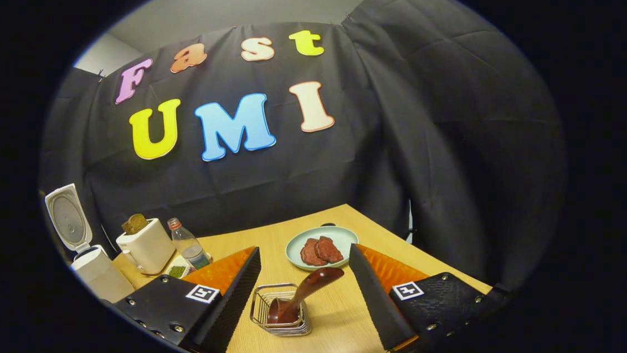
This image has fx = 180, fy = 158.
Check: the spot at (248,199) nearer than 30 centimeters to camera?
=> no
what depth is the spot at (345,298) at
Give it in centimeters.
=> 26.1 centimeters
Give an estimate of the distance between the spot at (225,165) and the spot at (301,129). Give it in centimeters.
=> 38.2 centimeters
